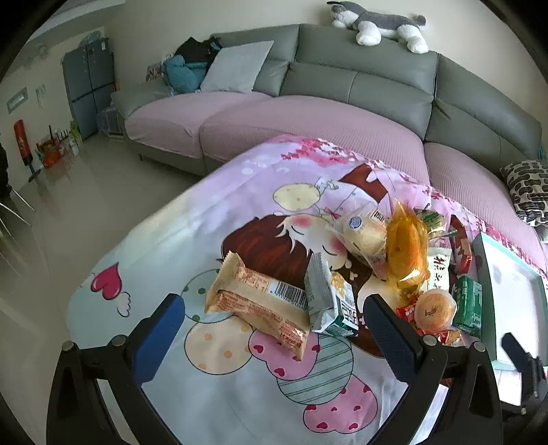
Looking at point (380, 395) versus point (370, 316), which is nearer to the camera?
point (370, 316)

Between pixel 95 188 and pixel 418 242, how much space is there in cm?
188.3

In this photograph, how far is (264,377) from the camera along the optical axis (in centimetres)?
14.9

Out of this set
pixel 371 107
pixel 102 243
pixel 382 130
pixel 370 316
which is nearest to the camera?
pixel 370 316

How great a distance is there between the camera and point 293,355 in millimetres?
165

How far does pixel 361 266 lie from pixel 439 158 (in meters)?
0.665

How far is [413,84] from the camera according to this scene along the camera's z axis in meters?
0.642

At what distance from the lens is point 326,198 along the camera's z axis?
29.3cm

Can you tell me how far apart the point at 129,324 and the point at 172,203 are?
181 millimetres

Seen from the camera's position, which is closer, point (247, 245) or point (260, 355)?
point (260, 355)

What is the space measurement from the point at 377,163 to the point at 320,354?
1.305 ft

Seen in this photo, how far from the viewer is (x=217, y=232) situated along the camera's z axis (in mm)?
249

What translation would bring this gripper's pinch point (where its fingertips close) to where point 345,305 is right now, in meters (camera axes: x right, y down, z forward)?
(0.061, 0.024, 0.032)

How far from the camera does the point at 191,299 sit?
188 millimetres

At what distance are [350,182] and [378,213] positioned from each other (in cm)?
11.9

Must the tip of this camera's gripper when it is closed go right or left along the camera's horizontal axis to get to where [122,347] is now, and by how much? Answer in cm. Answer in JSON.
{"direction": "left", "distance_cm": 5.7}

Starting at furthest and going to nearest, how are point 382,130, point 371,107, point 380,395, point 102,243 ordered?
point 102,243, point 371,107, point 382,130, point 380,395

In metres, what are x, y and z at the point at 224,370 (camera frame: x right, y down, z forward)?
(-0.042, 0.116, 0.151)

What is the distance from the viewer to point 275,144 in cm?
41.8

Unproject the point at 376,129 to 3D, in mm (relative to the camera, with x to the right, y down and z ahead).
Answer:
(350, -359, 584)

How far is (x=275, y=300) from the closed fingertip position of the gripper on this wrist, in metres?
0.037

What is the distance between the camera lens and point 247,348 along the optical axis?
0.166 meters

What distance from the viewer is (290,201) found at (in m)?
0.286

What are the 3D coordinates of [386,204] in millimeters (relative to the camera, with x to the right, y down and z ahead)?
(180, -49, 297)

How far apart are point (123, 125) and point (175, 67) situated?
50.9cm

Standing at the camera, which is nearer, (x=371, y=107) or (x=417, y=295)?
(x=417, y=295)

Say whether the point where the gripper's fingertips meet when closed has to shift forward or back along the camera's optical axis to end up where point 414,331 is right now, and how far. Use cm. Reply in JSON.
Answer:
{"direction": "back", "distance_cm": 6.4}
